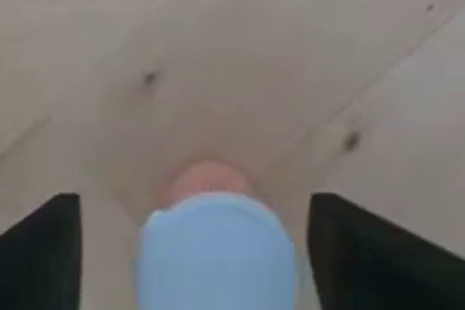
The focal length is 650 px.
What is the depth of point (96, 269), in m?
0.162
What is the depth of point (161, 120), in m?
0.159
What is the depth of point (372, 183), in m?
0.155
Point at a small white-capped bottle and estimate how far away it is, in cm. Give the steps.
Position in the image: (217, 271)
Edges: (138, 263), (295, 263)
Size in the image = 295 - 138 = 157 px
Actual size ≈ 2.4 cm
Depth = focal length × actual size / size in the image = 650 × 2.4 / 157 = 9.9 cm
